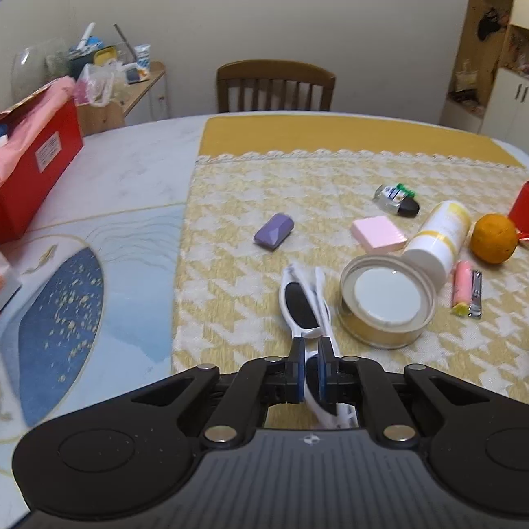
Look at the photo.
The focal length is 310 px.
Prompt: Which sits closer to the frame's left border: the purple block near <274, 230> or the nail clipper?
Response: The purple block.

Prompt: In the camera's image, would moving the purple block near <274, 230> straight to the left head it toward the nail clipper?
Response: No.

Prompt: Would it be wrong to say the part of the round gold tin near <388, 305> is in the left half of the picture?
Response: Yes.

